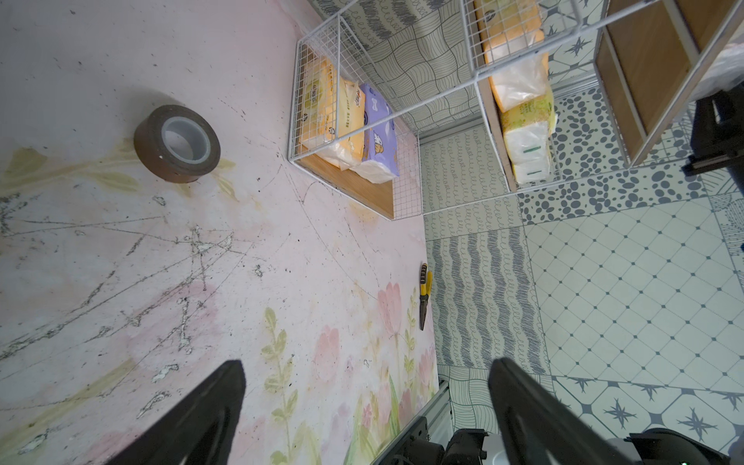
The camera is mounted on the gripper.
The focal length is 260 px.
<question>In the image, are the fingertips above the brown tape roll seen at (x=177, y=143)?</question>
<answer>no</answer>
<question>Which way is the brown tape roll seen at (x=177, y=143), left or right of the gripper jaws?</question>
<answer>left</answer>
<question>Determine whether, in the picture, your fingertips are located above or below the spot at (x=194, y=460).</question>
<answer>above</answer>
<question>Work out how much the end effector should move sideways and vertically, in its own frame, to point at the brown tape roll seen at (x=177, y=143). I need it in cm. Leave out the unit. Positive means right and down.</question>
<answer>[-16.5, -4.6]</answer>
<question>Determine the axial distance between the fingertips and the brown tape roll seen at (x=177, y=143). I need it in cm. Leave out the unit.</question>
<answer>17.1</answer>
